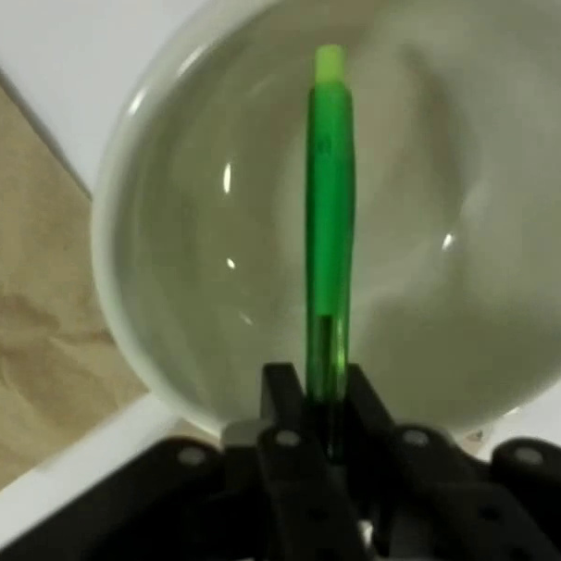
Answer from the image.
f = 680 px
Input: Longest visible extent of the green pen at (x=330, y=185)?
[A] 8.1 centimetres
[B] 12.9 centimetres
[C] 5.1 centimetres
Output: A
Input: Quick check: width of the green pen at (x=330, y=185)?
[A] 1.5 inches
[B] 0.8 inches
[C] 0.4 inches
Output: C
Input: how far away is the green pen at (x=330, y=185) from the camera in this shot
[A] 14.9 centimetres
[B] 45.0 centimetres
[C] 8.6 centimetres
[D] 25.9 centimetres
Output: A
